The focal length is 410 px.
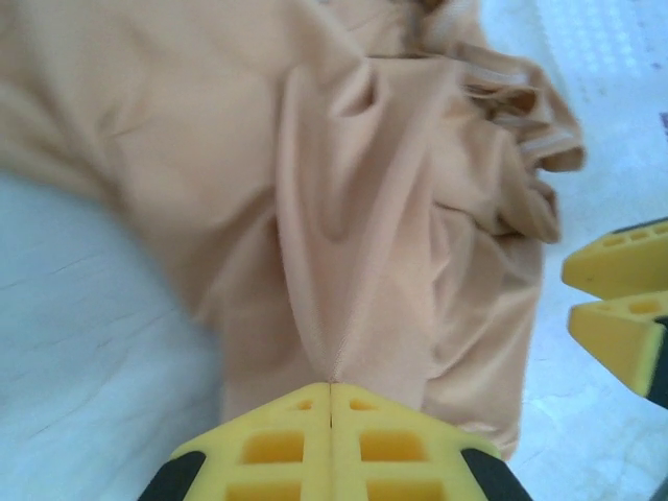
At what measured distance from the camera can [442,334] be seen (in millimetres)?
222

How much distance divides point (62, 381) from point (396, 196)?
0.146m

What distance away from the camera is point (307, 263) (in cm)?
16.2

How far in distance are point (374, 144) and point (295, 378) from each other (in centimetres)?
10.9

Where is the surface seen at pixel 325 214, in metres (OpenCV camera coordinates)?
(-0.001, -0.016, 0.175)

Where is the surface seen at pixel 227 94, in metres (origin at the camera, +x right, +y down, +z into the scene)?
(-0.043, -0.068, 0.175)

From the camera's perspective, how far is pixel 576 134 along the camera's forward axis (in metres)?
0.280

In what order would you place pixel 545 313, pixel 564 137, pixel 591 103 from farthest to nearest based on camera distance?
pixel 591 103 → pixel 545 313 → pixel 564 137

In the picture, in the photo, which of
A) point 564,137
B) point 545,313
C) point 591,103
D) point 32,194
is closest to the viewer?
point 32,194

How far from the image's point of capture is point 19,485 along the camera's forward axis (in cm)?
13.2

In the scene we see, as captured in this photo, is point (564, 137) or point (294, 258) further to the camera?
point (564, 137)

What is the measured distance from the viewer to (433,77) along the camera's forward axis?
0.213m

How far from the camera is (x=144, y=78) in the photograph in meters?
0.159

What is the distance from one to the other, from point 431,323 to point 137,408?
0.405 ft

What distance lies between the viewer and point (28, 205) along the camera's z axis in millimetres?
147

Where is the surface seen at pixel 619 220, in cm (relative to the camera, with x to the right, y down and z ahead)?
(28.3, -3.0, 39.4)

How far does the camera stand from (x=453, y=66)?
22.0 centimetres

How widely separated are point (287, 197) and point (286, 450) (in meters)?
0.115

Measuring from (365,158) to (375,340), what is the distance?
3.20 inches

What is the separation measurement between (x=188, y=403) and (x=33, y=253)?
0.080 metres

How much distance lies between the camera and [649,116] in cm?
48.3

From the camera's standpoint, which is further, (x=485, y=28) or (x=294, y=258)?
(x=485, y=28)

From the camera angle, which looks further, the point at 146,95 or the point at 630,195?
the point at 630,195
